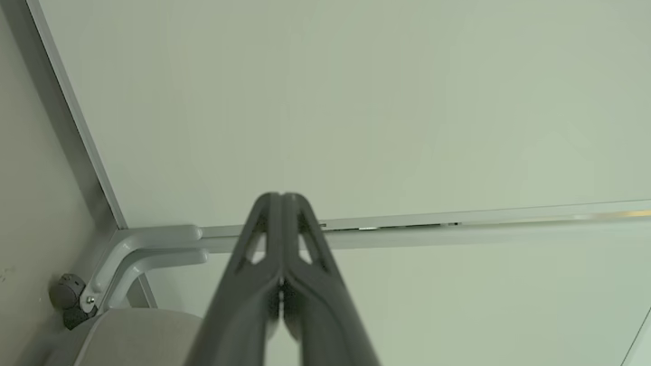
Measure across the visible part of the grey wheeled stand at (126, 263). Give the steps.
Actual size ≈ 30.5 cm
Opposite edges: (53, 303), (198, 226)
Apparent size = √((198 - 53)² + (303 - 226)²) = 164 px
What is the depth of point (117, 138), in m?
0.824
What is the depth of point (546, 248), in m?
0.902
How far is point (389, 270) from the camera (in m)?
0.967
